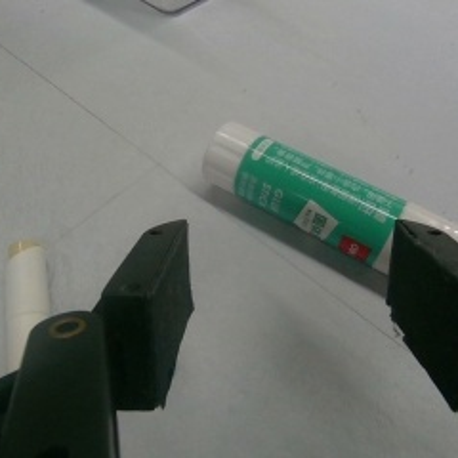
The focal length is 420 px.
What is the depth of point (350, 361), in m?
0.13
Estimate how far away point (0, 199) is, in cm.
16.2
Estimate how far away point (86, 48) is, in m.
0.22
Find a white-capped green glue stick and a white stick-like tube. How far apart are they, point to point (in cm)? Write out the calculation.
White-capped green glue stick: at (313, 195), depth ≈ 14.0 cm
White stick-like tube: at (27, 308), depth ≈ 12.6 cm
Offset in the image plane ≈ 9.6 cm
Depth offset = 14.0 − 12.6 = 1.4 cm
Total distance = √(offset in the image plane² + depth offset²) = √(9.6² + 1.4²) = 9.7 cm
